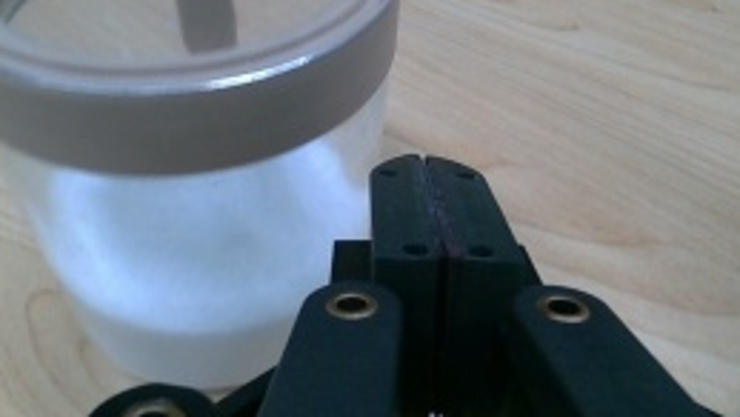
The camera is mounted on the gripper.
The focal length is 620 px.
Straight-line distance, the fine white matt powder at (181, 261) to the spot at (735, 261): 6.4 inches.
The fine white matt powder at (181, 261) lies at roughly 4.5 inches from the camera.
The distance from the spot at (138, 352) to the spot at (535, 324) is 3.9 inches.
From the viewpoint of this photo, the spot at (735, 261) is 7.4 inches away.
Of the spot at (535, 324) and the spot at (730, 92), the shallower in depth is the spot at (535, 324).
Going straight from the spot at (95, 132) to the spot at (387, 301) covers 1.8 inches.
